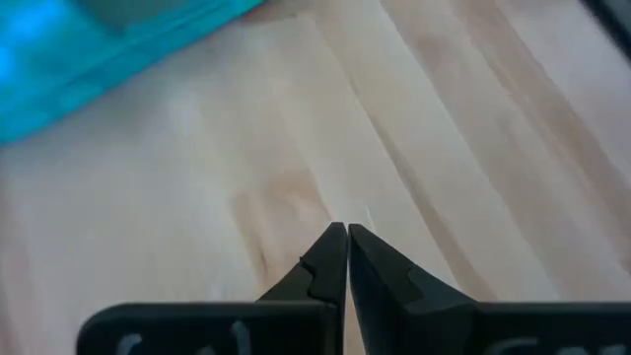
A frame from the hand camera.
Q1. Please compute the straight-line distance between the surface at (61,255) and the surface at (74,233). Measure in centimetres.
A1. ~1.1 centimetres.

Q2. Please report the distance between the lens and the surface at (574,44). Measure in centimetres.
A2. ~21.7 centimetres.

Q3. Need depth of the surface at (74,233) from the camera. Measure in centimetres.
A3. ~14.3 centimetres.

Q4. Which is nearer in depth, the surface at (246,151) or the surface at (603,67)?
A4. The surface at (246,151).

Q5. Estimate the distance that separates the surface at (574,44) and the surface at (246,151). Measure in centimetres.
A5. ~23.2 centimetres.

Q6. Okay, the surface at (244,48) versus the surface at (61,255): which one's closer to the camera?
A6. The surface at (61,255).

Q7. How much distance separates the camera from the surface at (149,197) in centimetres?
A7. ~15.2 centimetres.

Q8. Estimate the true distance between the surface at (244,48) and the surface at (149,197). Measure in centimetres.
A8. ~9.7 centimetres.

